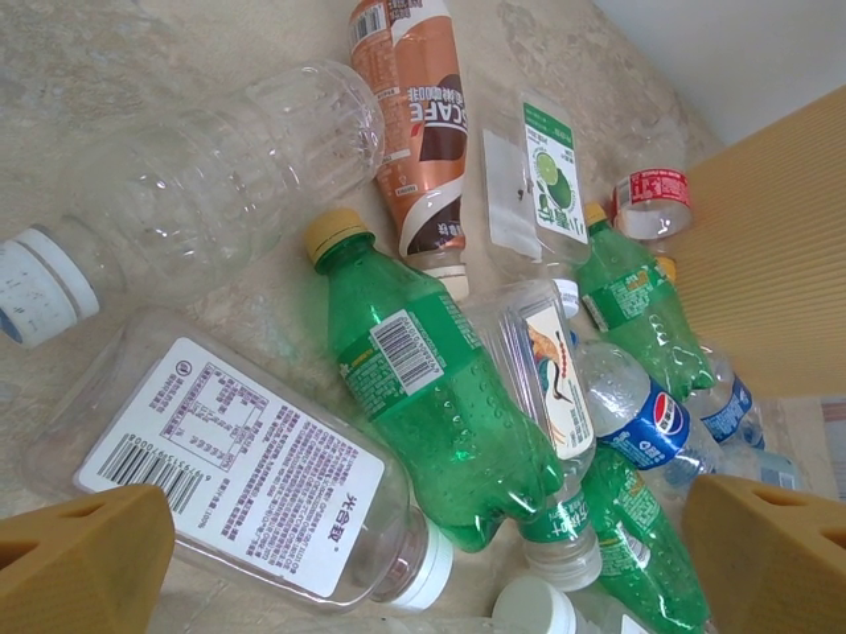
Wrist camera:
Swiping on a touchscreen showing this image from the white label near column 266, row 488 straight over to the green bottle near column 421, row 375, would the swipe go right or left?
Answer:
right
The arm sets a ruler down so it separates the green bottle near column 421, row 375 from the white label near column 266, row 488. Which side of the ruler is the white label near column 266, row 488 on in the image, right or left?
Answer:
left
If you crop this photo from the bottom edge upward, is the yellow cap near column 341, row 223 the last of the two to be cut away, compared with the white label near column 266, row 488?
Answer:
yes
